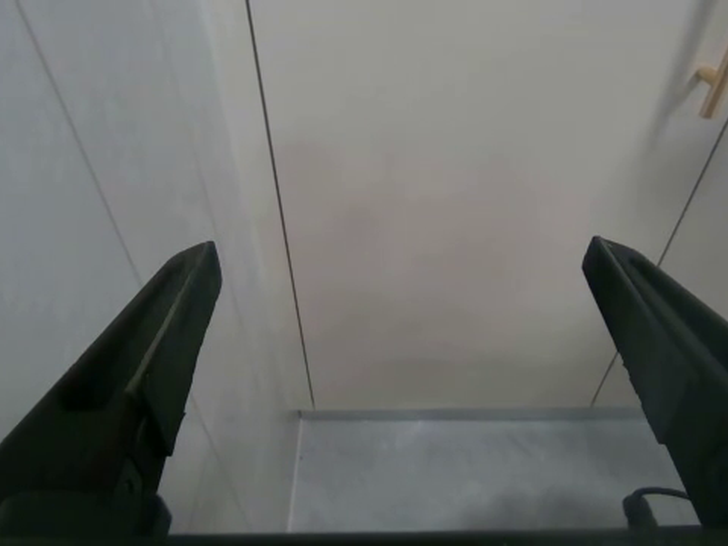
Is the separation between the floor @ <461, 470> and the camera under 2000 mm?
Yes
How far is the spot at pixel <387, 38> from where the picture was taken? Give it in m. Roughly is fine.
Looks like 0.38 m.
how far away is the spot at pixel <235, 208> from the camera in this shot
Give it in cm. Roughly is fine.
Estimated at 44 cm.
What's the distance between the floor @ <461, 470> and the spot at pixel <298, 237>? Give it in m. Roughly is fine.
~0.45 m
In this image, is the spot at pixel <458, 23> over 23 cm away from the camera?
Yes
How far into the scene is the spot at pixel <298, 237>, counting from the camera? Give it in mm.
The camera is 506 mm from the spot at pixel <298, 237>.
